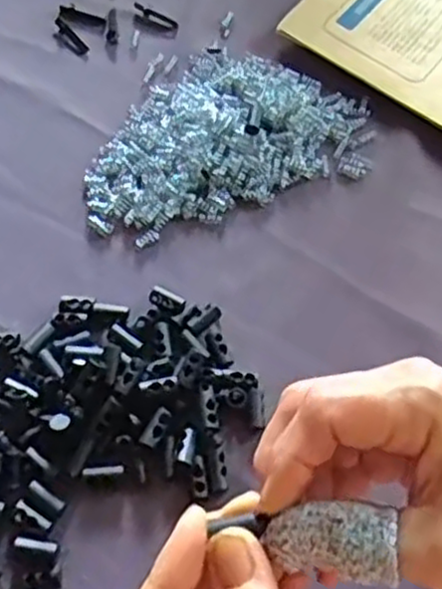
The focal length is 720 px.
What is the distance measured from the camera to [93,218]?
404 mm

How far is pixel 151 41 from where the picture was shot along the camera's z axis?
1.533 feet

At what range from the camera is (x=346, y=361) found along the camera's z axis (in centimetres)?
37.0

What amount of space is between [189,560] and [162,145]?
0.237 meters

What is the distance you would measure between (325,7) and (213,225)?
0.182 metres

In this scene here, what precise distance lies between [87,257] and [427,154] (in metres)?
0.213

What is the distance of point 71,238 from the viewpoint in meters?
0.400

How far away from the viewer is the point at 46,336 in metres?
0.368

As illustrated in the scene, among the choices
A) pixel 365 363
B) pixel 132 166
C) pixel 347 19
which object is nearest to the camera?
pixel 365 363

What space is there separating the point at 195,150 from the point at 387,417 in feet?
0.716

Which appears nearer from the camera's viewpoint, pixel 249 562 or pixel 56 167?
pixel 249 562

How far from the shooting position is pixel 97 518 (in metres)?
0.340

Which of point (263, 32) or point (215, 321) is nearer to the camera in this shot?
point (215, 321)

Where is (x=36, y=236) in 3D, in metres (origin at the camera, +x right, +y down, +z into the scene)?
(-0.102, -0.033, 0.402)

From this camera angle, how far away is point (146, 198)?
1.323 feet

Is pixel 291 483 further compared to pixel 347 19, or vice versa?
pixel 347 19

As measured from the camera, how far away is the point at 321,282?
0.392m

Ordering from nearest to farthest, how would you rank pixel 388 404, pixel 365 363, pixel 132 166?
pixel 388 404, pixel 365 363, pixel 132 166

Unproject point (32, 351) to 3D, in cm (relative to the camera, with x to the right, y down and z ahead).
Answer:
(-9.2, 2.6, 36.4)

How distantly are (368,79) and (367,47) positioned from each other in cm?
2.8

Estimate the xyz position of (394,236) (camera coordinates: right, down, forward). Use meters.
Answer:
(0.100, -0.034, 0.410)

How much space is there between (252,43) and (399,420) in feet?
1.017

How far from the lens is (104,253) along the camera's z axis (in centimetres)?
39.6
